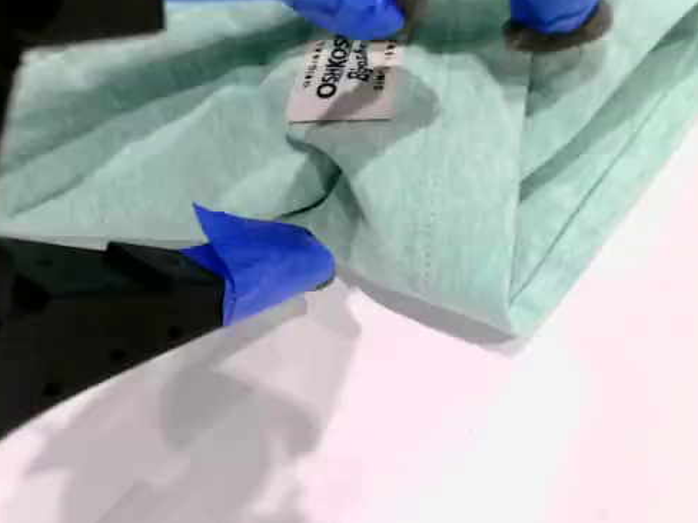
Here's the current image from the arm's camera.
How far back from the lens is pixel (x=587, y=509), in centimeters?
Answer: Maybe 10.5 centimeters.
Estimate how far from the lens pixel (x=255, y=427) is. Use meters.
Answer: About 0.128 meters.
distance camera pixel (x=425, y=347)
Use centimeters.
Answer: The depth is 12.1 centimeters.
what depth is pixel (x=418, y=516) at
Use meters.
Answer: 0.112 meters.
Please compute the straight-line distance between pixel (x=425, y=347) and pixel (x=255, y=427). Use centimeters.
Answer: I get 4.0 centimeters.
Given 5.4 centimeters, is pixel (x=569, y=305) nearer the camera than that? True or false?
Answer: False
